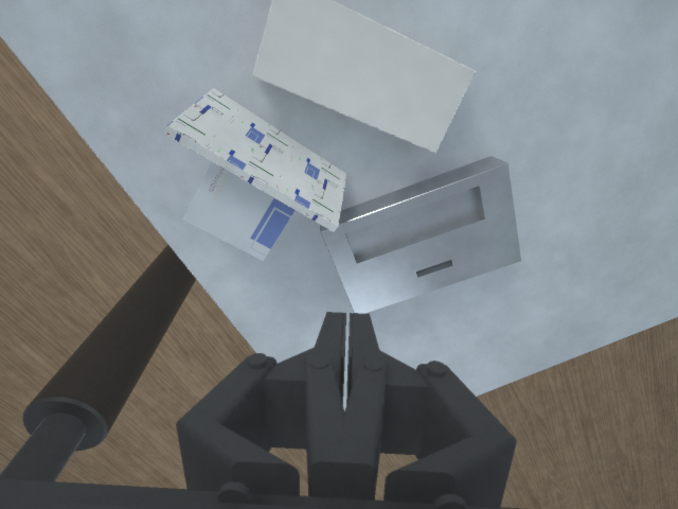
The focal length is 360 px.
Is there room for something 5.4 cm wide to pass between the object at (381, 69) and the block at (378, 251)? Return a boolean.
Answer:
False
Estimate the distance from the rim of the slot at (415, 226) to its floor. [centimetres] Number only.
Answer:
1.1
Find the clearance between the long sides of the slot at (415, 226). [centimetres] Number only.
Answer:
3.2
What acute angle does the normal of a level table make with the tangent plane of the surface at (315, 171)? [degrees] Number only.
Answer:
17
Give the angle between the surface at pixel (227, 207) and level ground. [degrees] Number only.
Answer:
0
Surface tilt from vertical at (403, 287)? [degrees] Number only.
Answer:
90
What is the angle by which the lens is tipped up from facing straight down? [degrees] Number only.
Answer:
26
